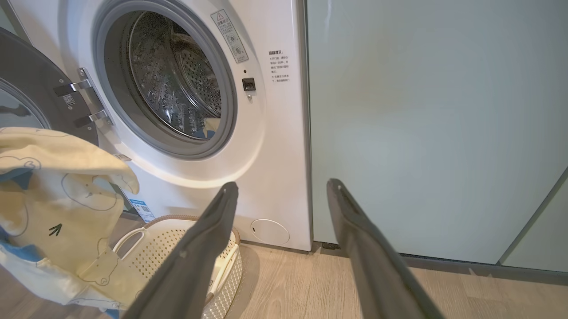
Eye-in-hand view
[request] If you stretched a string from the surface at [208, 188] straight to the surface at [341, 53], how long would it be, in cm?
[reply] roughly 43.2cm
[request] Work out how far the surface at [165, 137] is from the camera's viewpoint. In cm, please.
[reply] About 56.3cm from the camera.
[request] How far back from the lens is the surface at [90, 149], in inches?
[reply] Approximately 10.5in.
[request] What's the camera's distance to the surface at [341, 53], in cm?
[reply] It's about 30.8cm away.
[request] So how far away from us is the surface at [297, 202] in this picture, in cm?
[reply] That's 50.0cm.
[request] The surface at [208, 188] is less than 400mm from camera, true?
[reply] No
